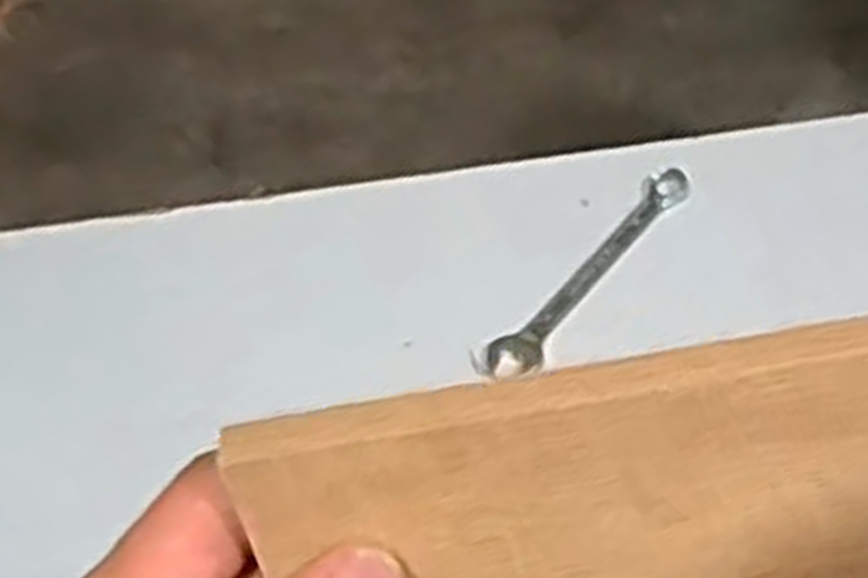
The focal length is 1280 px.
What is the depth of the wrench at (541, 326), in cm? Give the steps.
Opposite edges: (689, 178), (490, 379)
Physical size across the view ≈ 18.2 cm
Apparent size = √((689 − 490)² + (379 − 178)²) = 283 px
Distance = focal length × physical size ÷ apparent size = 1280 × 18.2 ÷ 283 = 82.3 cm
